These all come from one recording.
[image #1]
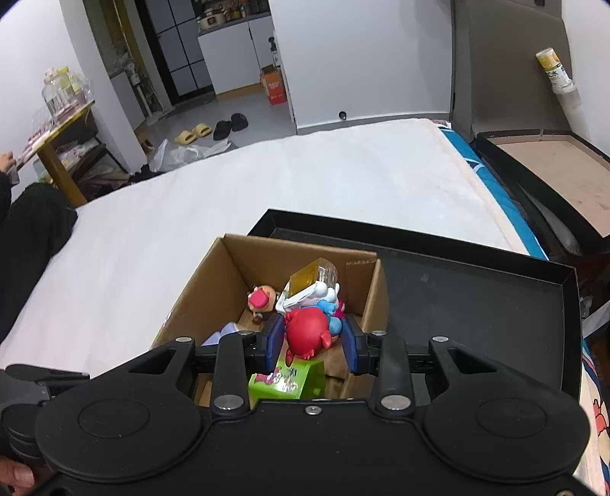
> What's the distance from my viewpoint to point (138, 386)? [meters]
0.05 metres
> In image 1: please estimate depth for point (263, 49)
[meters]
2.05 metres
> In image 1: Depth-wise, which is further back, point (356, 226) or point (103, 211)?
point (103, 211)
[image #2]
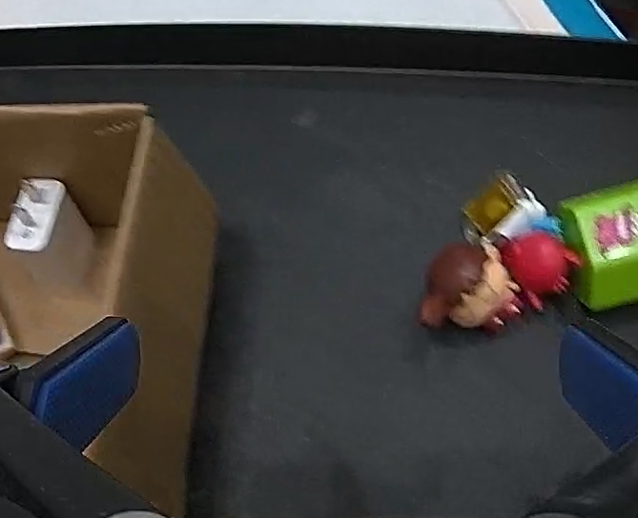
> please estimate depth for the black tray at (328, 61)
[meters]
0.37 metres
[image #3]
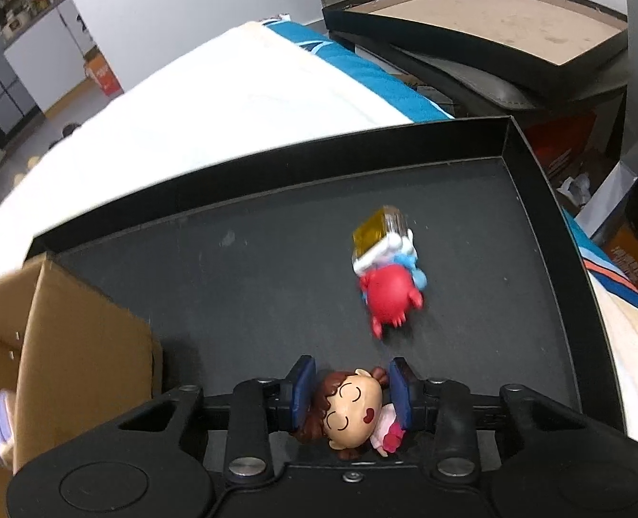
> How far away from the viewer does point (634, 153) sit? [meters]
0.30 metres
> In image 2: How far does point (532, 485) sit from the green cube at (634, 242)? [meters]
0.11 metres
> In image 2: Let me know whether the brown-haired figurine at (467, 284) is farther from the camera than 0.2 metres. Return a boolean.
true
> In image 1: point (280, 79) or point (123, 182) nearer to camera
point (123, 182)
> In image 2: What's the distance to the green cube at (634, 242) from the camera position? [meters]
0.27 metres
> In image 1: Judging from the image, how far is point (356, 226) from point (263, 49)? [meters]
2.52 metres
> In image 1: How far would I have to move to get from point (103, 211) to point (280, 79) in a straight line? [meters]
1.78 metres
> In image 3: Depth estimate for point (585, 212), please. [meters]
0.42 metres
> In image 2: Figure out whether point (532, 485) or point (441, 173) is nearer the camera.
point (532, 485)
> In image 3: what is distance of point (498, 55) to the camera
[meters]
0.26 metres
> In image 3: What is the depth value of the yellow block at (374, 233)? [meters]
0.17 metres
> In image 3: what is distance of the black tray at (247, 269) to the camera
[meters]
0.21 metres
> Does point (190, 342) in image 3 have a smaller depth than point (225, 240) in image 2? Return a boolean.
true
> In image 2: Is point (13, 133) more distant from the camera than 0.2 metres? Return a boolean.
true
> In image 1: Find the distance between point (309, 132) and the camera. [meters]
1.52 metres
